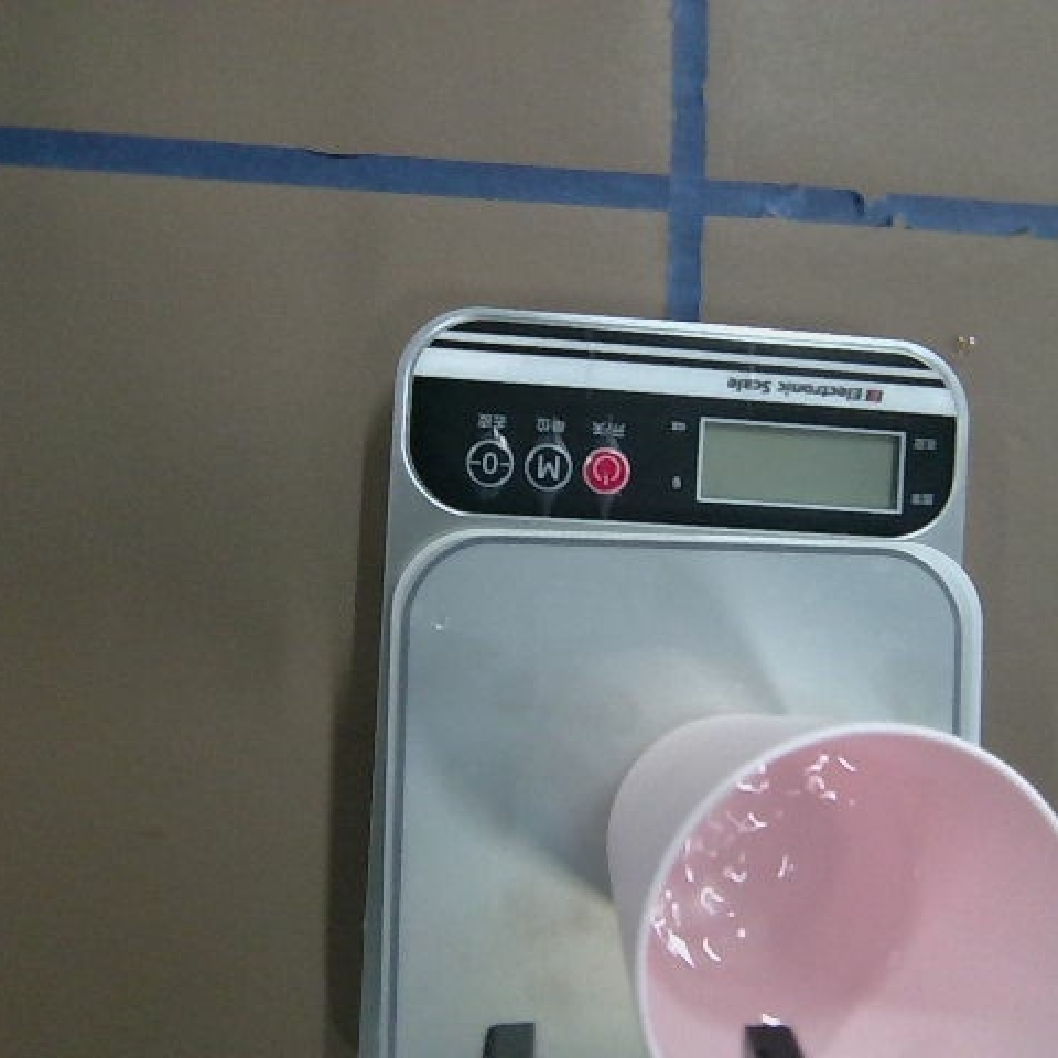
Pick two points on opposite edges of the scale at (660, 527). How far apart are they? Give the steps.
Actual size ≈ 16.6 cm
Edges: (383, 681), (980, 712)
Size in pixels = √((980 - 383)² + (712 - 681)²) = 598 px
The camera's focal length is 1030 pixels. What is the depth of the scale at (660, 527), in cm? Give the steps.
Distance = focal length · actual size / size in pixels = 1030 · 16.6 / 598 = 28.6 cm
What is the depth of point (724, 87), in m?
0.30
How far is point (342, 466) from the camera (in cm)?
28.3
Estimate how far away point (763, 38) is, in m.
0.30
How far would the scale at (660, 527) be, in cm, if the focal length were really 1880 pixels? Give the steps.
Distance = focal length · actual size / size in pixels = 1880 · 16.6 / 598 = 52.2 cm
